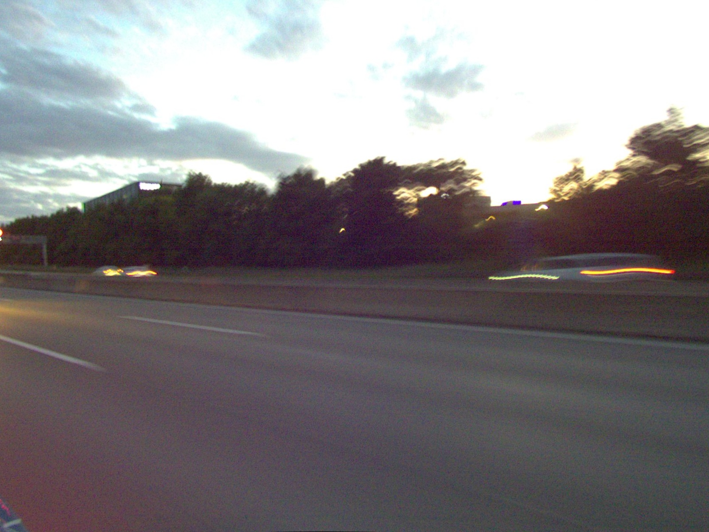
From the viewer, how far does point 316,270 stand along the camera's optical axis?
49.1 meters

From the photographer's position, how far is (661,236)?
30.8 m

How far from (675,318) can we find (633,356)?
2515 millimetres

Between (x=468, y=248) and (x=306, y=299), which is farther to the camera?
(x=468, y=248)

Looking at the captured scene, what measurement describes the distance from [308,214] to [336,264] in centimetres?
689

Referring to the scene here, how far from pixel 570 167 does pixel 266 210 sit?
131 ft

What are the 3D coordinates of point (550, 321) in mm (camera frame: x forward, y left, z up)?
(9888, -4230, -1174)

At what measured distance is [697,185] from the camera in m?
29.3

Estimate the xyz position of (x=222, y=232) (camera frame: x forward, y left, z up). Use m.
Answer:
(58.89, 17.99, 4.36)

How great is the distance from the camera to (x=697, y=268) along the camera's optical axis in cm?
1738

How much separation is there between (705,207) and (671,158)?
476 cm

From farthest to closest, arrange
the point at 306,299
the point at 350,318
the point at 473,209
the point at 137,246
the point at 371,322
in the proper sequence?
the point at 137,246
the point at 473,209
the point at 306,299
the point at 350,318
the point at 371,322

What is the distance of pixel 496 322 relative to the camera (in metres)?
10.5

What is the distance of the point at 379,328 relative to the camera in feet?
34.2

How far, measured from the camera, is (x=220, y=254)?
6092 centimetres

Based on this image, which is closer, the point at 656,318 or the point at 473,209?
the point at 656,318

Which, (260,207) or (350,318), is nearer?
(350,318)

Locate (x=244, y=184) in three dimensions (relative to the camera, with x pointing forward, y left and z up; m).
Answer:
(63.59, 16.06, 11.56)

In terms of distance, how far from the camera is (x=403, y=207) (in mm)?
43047

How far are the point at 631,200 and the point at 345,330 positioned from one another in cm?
2860

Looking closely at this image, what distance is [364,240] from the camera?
152 ft

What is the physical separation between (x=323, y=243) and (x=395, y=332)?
1539 inches

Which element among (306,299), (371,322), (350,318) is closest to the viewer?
(371,322)
